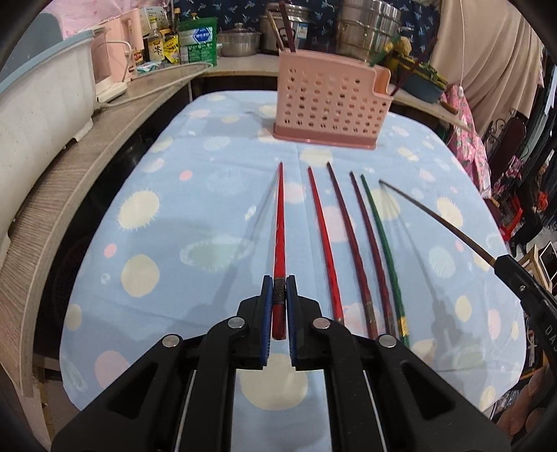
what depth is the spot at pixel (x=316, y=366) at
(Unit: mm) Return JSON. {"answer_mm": 65}
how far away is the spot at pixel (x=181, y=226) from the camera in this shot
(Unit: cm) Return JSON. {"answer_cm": 22.0}
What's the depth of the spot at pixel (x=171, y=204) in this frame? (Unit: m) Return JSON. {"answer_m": 0.236}
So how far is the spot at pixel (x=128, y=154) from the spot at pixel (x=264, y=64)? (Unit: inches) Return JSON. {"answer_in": 20.0}
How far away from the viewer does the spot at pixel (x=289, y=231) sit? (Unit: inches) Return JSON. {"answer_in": 8.9}
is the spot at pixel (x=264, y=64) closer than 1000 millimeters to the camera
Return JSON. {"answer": true}
